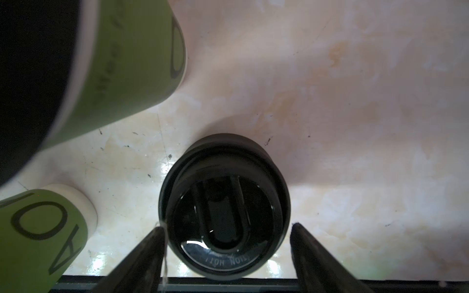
(1) Which way would you flick the green cup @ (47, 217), right or left from the camera's view, to shrink its gap to the round black sip lid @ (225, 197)?
Solution: right
(2) Would pulling the green cup to the right bring it closer to the centre of the photo?
Solution: yes
